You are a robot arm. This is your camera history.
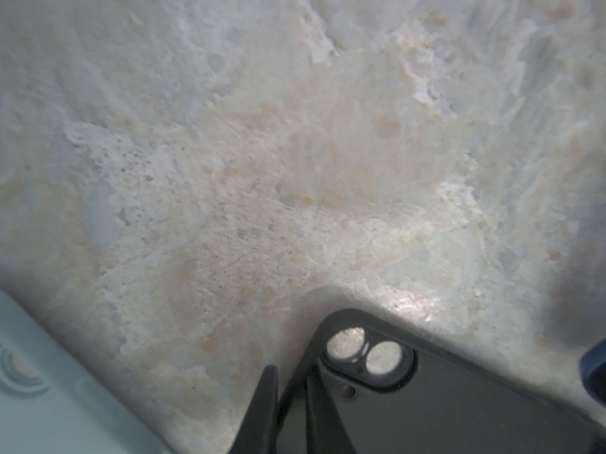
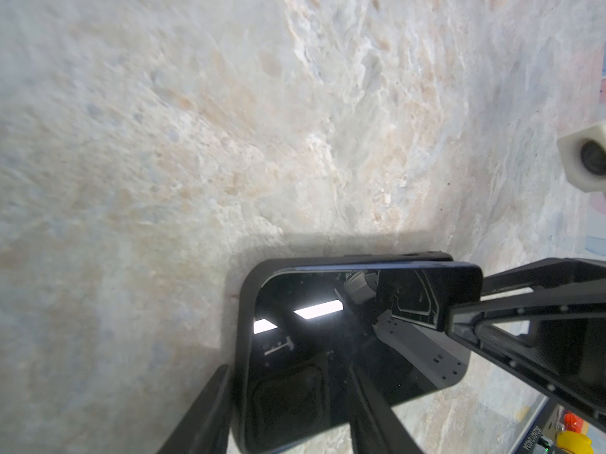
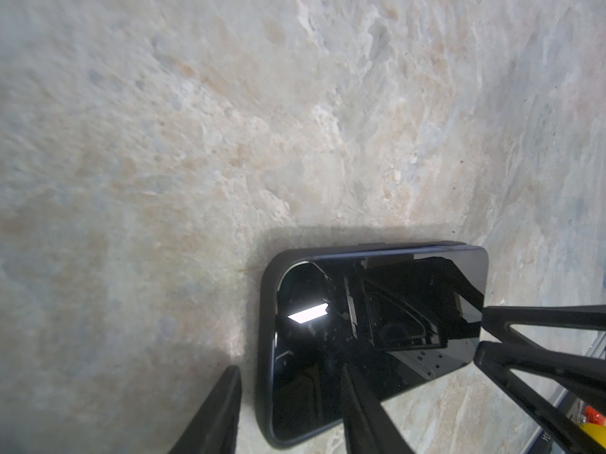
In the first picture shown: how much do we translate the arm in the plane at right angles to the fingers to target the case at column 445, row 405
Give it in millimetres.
Shift it 64 millimeters to the right and 18 millimeters down.
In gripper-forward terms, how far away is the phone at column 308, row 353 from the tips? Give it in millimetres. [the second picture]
14 millimeters ahead.
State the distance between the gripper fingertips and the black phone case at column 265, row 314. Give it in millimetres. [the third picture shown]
Around 24 millimeters to the black phone case at column 265, row 314.
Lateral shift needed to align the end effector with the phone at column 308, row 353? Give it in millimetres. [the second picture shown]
Best guess: 8 millimeters to the right.
